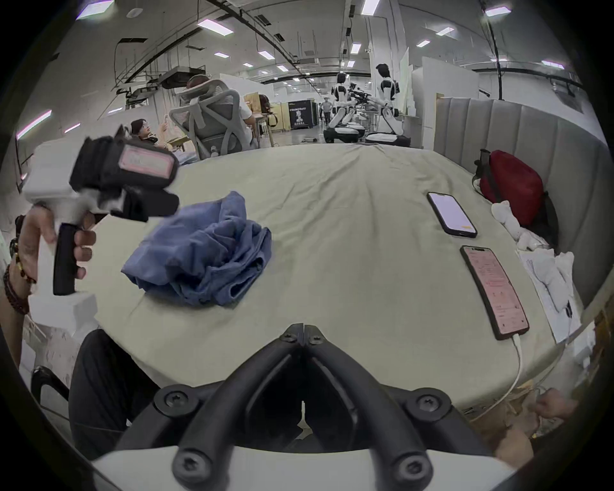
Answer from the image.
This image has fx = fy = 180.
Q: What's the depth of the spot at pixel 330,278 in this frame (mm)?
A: Its depth is about 223 mm.
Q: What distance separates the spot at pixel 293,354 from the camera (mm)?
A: About 78 mm from the camera.
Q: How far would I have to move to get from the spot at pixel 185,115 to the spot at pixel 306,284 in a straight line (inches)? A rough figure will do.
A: Around 53 in.
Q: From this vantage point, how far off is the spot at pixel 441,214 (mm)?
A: 299 mm from the camera.
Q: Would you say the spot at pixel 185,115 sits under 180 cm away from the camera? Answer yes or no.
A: Yes.
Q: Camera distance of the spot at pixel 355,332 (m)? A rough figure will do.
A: I'd estimate 0.17 m.
